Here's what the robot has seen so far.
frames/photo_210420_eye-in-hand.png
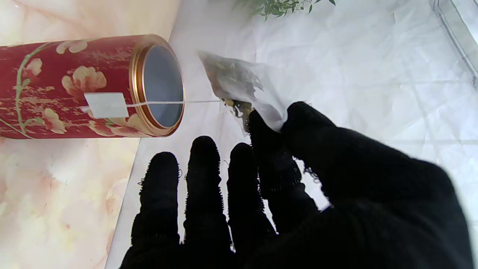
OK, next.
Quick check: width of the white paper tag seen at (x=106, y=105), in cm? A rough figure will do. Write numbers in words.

two centimetres

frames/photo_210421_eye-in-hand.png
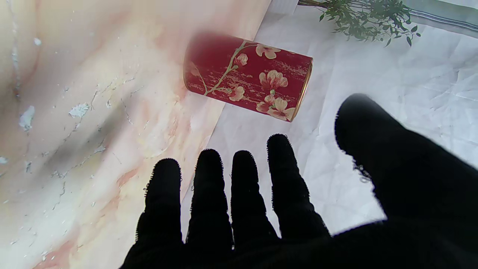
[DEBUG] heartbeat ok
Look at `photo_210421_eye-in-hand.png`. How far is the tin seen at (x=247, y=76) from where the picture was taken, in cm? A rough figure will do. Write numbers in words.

twenty-eight centimetres

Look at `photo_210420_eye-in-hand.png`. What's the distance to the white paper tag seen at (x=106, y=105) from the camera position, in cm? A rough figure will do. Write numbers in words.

seventeen centimetres

